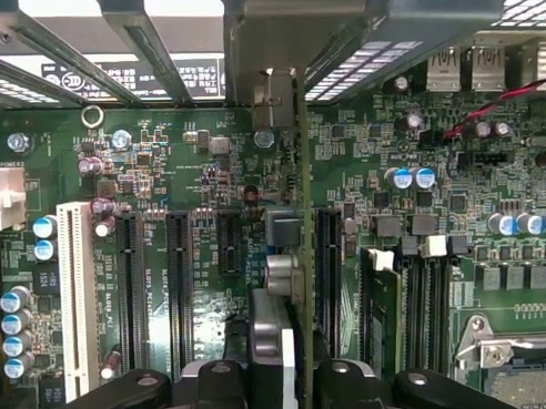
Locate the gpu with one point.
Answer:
(300,192)

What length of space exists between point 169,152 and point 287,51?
9.1 cm

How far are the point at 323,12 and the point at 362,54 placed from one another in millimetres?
23

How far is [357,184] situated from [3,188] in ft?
0.452

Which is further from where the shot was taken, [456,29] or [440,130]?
[440,130]

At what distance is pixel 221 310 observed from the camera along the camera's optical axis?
0.604 ft

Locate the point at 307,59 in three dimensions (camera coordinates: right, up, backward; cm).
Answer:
(0.8, 3.5, -10.6)

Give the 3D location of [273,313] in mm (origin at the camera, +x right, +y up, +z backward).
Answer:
(0, -31, -126)

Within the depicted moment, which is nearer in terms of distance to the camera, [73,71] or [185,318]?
[73,71]

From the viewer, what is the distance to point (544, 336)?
0.645 ft

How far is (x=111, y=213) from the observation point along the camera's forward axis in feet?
0.570

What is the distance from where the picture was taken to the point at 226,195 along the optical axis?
0.181 metres

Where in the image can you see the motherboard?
(194,159)

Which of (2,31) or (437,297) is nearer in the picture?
(2,31)

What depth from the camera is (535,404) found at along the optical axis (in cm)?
20.0

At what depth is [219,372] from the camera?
0.103 metres

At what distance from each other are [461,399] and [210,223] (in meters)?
0.114

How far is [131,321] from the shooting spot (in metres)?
0.178

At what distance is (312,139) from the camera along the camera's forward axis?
18.3 centimetres
